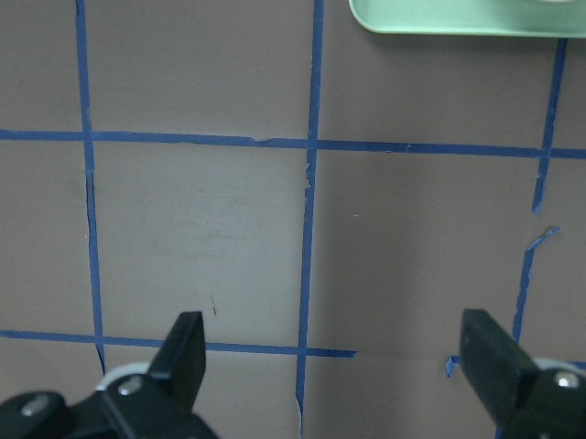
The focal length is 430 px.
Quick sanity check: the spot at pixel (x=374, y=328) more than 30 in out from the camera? nope
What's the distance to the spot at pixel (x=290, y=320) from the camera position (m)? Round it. Estimated at 0.49 m.
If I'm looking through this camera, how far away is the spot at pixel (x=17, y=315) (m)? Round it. Somewhere near 0.50 m.
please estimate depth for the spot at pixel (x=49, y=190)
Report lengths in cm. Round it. The spot at pixel (x=49, y=190) sits about 47 cm away.
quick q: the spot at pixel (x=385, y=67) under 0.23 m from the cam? nope
